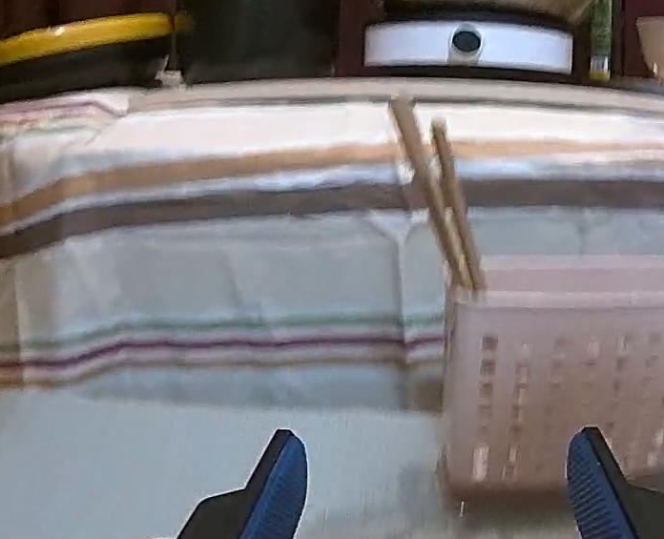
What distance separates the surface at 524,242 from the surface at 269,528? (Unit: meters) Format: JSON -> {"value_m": 0.431}
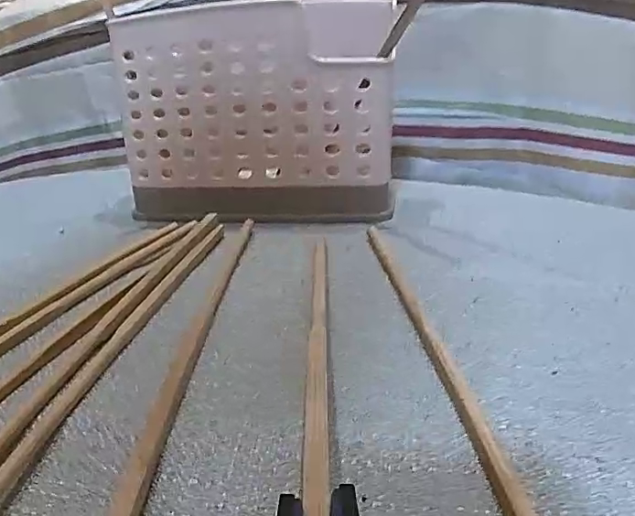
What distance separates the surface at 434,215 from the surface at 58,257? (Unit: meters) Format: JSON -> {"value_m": 0.245}
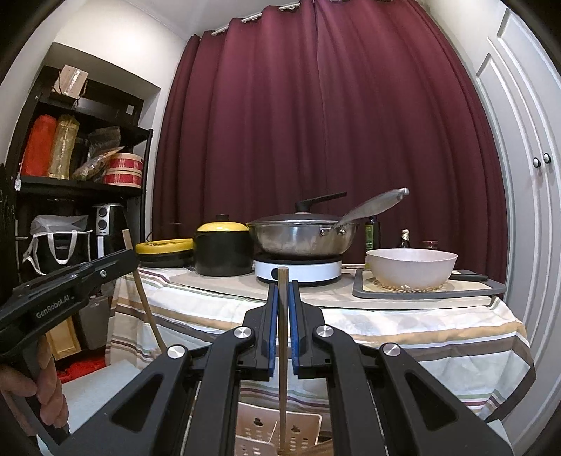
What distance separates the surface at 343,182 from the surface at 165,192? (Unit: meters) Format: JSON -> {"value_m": 0.939}
